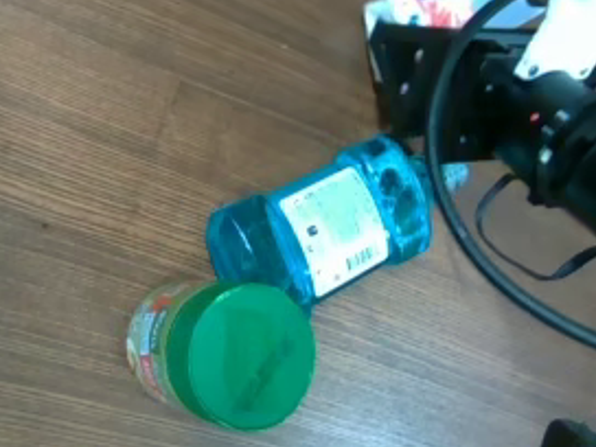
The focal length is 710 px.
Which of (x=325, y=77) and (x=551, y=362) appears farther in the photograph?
(x=551, y=362)

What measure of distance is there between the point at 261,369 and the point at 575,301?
0.322m

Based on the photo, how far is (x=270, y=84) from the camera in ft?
1.417

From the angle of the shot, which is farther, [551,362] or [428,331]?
[551,362]

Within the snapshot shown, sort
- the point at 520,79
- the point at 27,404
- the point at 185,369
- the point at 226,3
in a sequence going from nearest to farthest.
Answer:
the point at 185,369 → the point at 27,404 → the point at 520,79 → the point at 226,3

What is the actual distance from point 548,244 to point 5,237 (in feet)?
1.263

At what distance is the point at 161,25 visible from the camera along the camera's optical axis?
39.6 centimetres

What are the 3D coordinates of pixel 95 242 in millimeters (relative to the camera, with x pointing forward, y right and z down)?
(367, -108, 10)

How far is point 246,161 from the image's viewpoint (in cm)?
42.0

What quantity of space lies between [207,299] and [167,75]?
14.8 cm

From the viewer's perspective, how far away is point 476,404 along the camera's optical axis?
50.0cm

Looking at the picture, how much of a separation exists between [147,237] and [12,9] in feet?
0.462

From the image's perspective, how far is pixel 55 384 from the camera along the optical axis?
1.152 ft

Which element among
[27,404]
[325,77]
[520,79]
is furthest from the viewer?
[325,77]

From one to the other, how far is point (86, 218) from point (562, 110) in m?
0.243

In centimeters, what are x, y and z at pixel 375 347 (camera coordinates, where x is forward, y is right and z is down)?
(46.0, 4.6, 7.7)

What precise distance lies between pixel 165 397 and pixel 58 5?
0.214 meters

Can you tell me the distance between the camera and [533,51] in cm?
38.1

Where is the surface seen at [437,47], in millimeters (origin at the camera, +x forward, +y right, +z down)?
(391, 72, -94)

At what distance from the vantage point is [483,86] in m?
0.389

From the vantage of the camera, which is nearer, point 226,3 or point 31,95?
point 31,95

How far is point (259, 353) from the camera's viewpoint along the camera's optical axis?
0.319 meters

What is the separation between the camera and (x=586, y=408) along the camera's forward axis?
0.555 m
